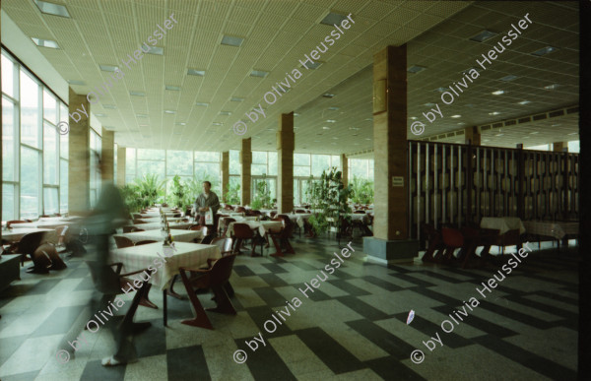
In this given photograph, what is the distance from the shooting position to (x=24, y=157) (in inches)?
320

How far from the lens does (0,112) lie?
144 inches

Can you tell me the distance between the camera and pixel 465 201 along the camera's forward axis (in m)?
8.06

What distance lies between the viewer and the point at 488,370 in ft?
8.66

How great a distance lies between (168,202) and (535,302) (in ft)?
62.1

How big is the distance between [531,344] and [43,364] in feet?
14.5

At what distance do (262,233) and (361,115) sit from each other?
7.60 metres

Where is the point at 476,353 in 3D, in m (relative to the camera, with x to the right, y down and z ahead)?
(1.64, 1.49, 2.92)

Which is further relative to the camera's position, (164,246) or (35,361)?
(164,246)

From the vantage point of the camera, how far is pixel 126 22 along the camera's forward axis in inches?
217

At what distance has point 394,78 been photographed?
6.51 meters

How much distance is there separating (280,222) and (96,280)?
16.7 ft

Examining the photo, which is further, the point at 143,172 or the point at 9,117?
the point at 143,172

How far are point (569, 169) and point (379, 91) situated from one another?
7.53 meters

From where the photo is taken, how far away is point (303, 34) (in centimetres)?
600

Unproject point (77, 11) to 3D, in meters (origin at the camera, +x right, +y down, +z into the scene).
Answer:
(-3.52, -2.89, 5.19)

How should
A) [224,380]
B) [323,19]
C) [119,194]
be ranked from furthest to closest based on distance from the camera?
[323,19]
[119,194]
[224,380]

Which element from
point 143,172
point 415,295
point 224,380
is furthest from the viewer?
point 143,172

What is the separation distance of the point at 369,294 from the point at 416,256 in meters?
2.62

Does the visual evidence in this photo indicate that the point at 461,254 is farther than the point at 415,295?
Yes

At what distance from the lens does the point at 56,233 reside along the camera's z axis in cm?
607

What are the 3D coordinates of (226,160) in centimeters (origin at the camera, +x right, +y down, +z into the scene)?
(-458, -195, 2119)

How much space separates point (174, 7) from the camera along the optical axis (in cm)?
507
